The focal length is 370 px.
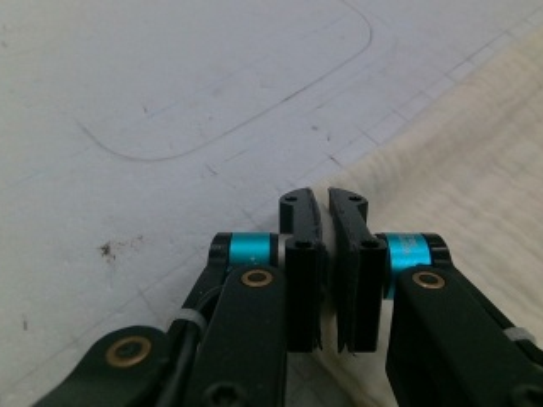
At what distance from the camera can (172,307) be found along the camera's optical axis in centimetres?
10.6

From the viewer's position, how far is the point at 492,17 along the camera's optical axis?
0.201 meters

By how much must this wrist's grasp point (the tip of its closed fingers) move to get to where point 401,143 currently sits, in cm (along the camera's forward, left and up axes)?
(3.0, -3.8, 3.1)

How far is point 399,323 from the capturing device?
0.071 metres

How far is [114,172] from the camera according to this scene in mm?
129

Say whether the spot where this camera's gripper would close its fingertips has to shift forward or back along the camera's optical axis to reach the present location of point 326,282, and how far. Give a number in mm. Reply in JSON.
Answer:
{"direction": "back", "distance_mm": 23}

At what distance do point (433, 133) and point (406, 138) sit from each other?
14 millimetres

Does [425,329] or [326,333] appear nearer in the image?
[425,329]

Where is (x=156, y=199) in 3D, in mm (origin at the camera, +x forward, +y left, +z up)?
(124, 38, 1)

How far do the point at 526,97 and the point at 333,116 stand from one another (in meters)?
0.096

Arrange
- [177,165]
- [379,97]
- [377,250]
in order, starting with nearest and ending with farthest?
[377,250] → [177,165] → [379,97]

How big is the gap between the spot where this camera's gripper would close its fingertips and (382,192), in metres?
0.026

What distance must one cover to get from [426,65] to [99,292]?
168 millimetres

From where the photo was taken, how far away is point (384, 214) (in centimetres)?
11.2

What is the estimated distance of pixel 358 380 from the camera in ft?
0.272

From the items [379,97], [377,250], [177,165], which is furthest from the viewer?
[379,97]

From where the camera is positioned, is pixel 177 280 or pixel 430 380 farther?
pixel 177 280

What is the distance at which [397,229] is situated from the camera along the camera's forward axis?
107 millimetres

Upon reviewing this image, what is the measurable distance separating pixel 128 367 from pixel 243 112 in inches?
4.44

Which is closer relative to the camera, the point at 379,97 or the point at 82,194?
the point at 82,194

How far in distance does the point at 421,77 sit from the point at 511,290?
10.2cm

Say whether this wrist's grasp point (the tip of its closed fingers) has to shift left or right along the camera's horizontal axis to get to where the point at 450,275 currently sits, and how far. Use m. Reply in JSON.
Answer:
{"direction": "right", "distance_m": 0.022}

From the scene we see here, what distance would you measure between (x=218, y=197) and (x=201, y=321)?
2.49 inches

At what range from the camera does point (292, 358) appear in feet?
0.289

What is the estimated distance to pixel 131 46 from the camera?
0.540 ft

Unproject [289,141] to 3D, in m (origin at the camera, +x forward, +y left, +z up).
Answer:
(0.142, -0.007, 0.024)

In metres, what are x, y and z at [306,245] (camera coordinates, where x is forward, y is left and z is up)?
(0.078, -0.007, -0.009)
